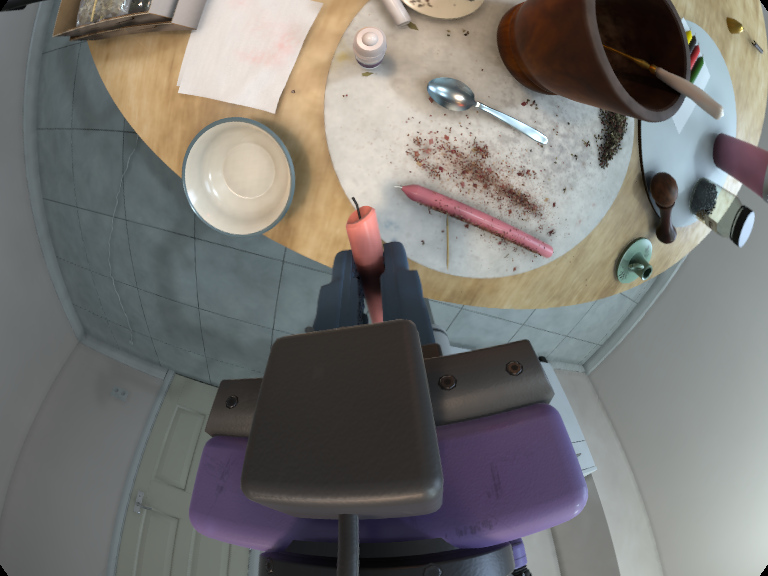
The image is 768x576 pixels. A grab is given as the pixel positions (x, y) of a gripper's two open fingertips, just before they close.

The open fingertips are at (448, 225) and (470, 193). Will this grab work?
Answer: Yes

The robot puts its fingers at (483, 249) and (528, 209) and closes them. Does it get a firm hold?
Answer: Yes

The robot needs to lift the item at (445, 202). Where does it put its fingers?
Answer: [[477, 235], [494, 205]]

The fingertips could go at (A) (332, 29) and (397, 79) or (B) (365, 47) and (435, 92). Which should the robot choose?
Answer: A

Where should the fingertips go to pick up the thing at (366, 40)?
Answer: [[338, 50], [400, 48]]

